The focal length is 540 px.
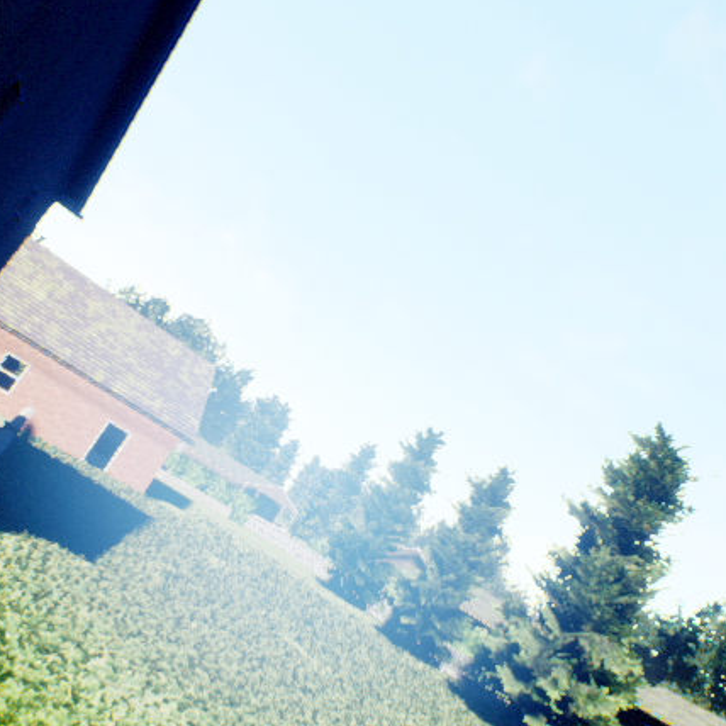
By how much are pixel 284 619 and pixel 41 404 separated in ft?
49.0

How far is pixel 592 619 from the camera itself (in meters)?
20.0

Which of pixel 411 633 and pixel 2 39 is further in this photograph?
pixel 411 633

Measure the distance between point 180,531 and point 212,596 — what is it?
718cm

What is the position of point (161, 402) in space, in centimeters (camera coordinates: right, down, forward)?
(-991, 206, 2596)

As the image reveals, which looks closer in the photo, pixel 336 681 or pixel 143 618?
pixel 143 618

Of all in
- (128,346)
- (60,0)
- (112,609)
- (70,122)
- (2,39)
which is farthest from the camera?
(128,346)

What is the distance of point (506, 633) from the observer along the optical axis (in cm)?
2134

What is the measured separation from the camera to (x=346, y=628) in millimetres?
21313

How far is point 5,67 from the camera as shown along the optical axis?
721cm

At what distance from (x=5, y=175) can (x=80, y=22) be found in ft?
9.72

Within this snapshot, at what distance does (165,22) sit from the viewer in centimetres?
1252

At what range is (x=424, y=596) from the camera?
84.0ft

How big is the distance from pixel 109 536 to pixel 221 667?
19.8 feet

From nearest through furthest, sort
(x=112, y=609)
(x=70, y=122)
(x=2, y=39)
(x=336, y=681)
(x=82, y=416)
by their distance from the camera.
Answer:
(x=2, y=39) → (x=112, y=609) → (x=70, y=122) → (x=336, y=681) → (x=82, y=416)

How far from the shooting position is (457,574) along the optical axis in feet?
87.1

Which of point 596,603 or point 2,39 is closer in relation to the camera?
point 2,39

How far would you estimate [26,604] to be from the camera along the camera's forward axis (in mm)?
6684

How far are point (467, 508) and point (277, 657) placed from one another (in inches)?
695

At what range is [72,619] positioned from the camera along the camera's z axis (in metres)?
7.13

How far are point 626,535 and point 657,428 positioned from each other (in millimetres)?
4871

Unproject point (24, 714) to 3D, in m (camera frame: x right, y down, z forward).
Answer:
(-3.16, 3.29, 4.51)

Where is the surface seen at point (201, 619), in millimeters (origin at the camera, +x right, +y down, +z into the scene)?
(-3488, 5536, 10859)
